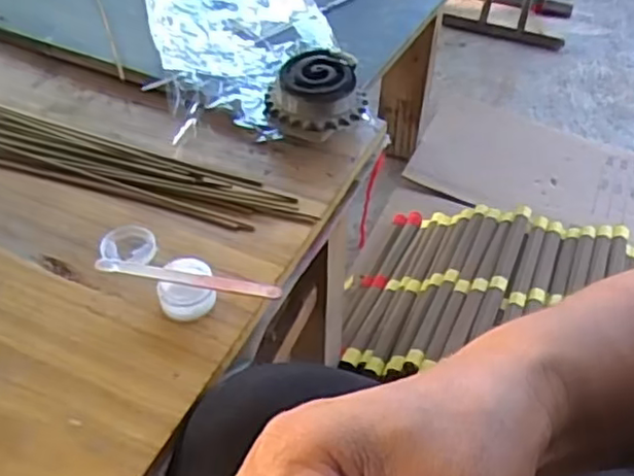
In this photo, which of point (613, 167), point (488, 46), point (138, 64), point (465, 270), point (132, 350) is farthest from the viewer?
point (488, 46)

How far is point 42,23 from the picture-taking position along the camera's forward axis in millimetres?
698

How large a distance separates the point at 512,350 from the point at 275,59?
473mm

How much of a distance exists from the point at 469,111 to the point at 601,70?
35.6 cm

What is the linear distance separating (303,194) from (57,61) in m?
0.30

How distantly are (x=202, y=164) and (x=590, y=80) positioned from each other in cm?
113.2

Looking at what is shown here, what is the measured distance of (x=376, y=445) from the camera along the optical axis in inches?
6.61

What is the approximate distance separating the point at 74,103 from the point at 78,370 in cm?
28.9

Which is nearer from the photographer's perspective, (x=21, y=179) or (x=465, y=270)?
(x=21, y=179)

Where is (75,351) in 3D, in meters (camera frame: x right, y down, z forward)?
(-0.150, 0.071, 0.435)

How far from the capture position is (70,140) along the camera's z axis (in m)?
0.58

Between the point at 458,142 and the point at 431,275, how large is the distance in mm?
403

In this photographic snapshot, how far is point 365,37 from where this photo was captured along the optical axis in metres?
0.68

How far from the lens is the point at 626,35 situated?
1.53m

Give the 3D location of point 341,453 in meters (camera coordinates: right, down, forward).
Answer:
(0.006, 0.053, 0.166)

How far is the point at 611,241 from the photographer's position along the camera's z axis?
0.89 metres

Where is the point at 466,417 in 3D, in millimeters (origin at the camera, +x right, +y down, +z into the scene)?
(40, 47, 177)

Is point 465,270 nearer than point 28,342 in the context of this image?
No

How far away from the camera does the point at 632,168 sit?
3.882 feet

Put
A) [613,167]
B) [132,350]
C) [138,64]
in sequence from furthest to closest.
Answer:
[613,167] > [138,64] > [132,350]

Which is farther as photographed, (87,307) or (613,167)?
(613,167)

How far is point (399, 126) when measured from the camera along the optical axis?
1.20m

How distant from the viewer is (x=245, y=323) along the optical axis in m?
0.46
